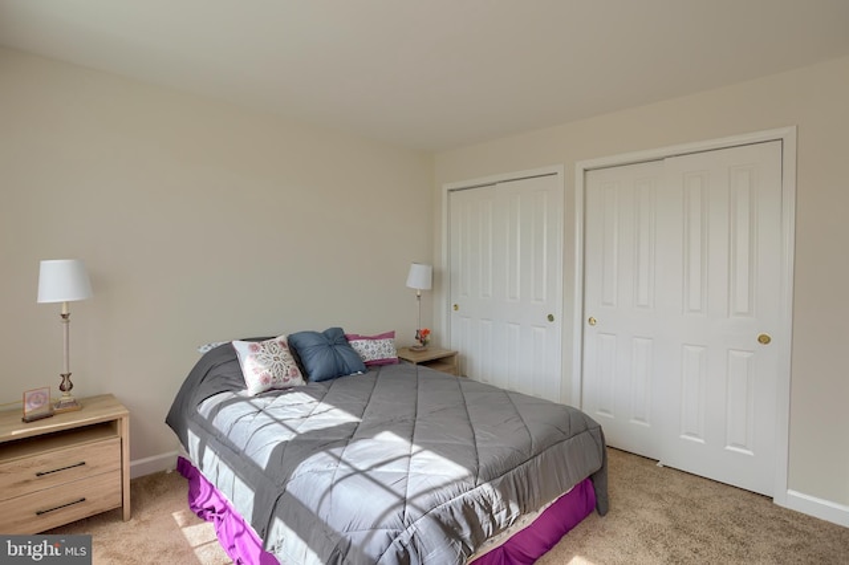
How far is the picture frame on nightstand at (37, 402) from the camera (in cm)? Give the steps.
Edge pixels: (37, 388), (37, 420)
Actual size ≈ 15.9 cm
Apparent size = 420 - 388 = 32 px
Focal length ≈ 430 px
Distance from the camera = focal length × actual size / apparent size = 430 × 15.9 / 32 = 213.7 cm
